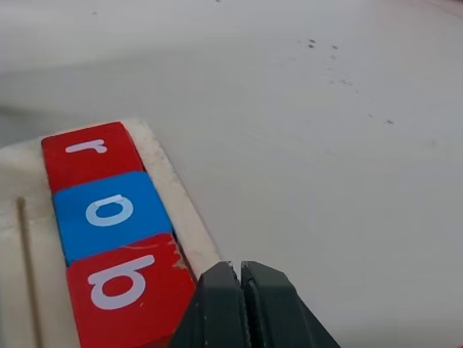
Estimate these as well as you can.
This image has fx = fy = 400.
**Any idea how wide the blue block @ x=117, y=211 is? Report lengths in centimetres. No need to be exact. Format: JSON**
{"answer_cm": 3}

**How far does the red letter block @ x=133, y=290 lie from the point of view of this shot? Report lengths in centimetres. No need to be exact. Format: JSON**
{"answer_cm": 10}

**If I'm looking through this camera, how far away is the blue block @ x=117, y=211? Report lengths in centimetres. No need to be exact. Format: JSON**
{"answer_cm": 12}

